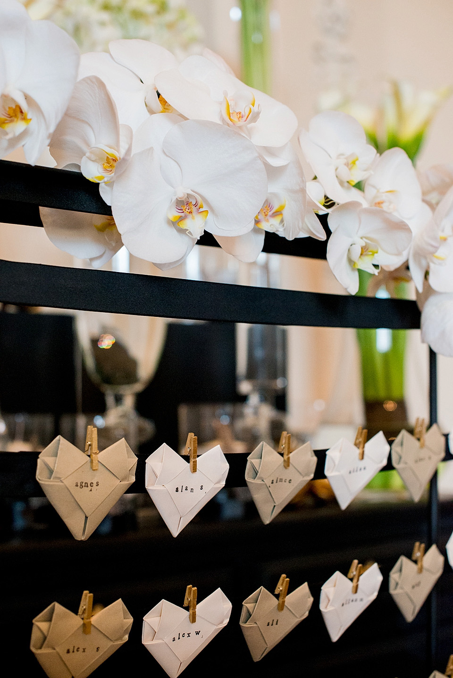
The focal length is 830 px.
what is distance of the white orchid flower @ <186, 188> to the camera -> 513 millimetres
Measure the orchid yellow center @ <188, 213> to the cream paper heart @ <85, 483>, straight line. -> 176 millimetres
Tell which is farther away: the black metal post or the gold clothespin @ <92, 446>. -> The black metal post
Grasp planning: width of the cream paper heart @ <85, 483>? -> 60 millimetres
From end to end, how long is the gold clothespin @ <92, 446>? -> 27 millimetres
